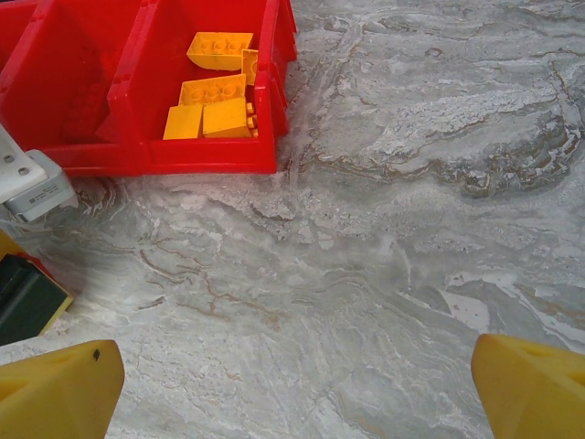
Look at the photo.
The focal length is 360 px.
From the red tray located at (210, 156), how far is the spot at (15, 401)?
about 23.6 cm

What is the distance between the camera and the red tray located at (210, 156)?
about 28.3 cm

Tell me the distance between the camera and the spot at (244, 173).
about 28.8 cm

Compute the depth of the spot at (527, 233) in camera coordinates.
about 25.1 cm

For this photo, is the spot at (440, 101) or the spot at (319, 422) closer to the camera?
the spot at (319, 422)

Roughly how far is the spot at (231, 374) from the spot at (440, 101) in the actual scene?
about 27.8 cm

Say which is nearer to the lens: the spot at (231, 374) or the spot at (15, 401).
the spot at (15, 401)

